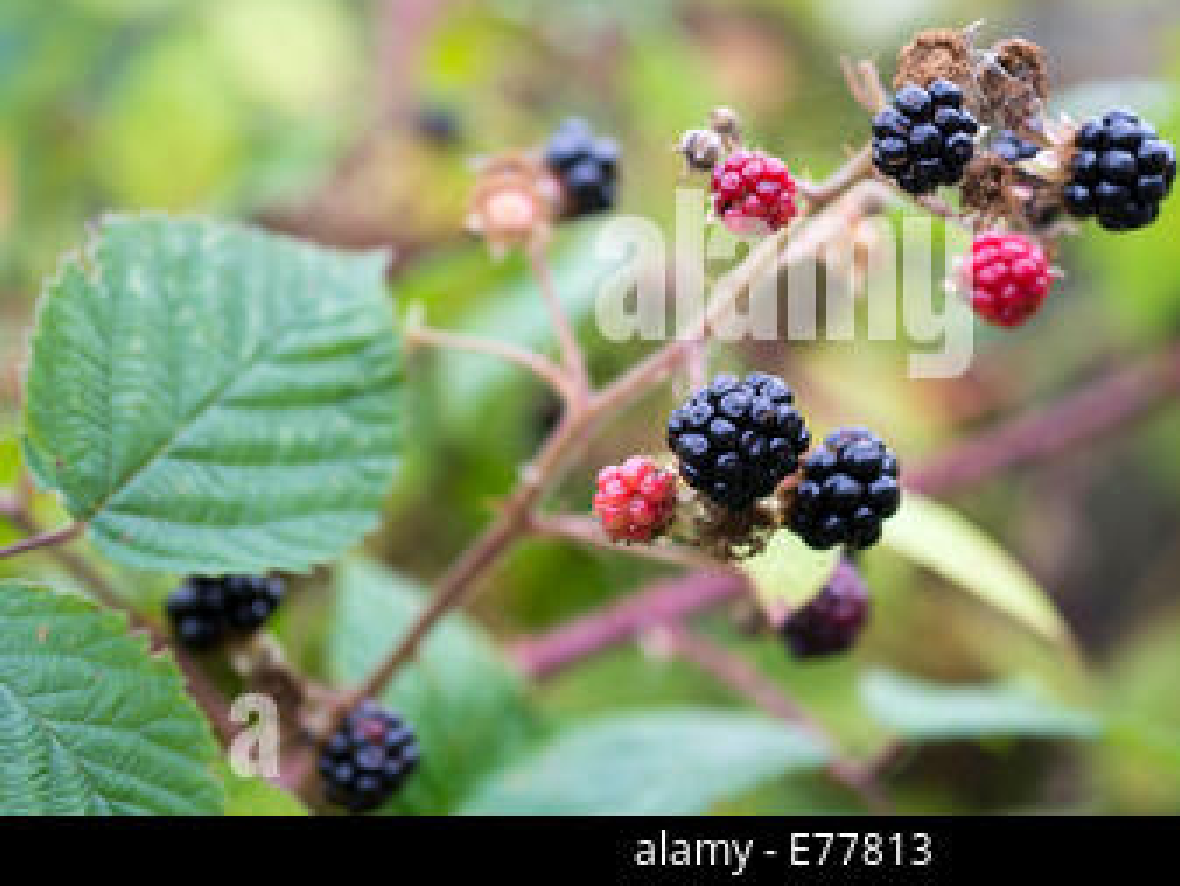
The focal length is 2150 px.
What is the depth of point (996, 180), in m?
0.284
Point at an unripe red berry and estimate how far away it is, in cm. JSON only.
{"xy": [1006, 278], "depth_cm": 28.2}
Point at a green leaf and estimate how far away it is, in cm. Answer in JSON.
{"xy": [215, 397], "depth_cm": 30.8}
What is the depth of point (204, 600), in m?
0.308
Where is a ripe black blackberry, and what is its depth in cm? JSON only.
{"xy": [737, 439], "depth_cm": 26.5}
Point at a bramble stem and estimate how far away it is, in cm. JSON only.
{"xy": [597, 418], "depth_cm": 29.7}
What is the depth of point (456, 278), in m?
0.429
